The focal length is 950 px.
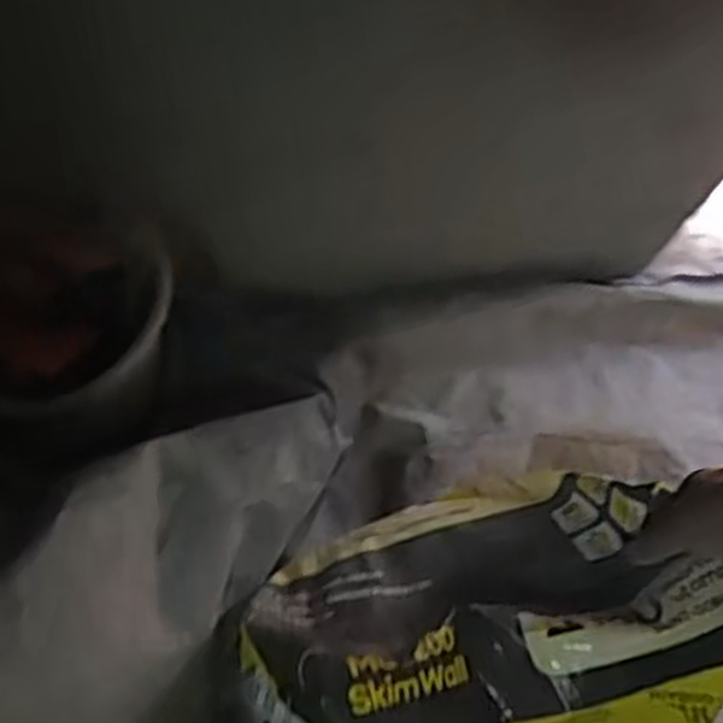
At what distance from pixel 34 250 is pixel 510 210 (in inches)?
20.87

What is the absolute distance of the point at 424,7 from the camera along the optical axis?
77.5 cm

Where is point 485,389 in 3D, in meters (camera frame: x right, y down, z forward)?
(0.149, 0.035, 1.225)

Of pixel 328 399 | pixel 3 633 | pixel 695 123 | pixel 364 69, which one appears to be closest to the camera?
pixel 3 633

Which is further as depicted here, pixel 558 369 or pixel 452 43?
pixel 558 369

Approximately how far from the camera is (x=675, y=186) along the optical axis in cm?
110.9

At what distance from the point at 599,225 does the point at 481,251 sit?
0.136m

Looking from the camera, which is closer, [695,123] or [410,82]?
[410,82]

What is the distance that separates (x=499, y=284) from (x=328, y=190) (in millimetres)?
310

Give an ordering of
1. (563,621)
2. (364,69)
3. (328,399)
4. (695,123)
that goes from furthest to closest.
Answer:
(695,123), (364,69), (328,399), (563,621)

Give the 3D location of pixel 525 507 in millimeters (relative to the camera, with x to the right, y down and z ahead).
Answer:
(125, 115, 770)

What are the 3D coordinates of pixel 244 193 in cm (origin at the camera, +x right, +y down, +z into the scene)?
(-12.1, -17.0, 95.2)

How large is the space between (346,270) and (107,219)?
0.308m

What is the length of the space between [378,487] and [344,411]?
108 millimetres

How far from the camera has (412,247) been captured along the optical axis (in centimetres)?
111.4

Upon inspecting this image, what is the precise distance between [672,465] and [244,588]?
709mm

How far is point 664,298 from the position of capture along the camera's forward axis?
4.137 ft

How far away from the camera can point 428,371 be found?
1178mm

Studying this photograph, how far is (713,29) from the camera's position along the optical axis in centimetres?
92.6

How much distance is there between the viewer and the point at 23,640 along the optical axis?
526 millimetres

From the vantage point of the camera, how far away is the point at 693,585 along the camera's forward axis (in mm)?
628

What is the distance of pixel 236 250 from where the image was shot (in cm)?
103.1

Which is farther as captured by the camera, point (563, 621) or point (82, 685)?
point (563, 621)
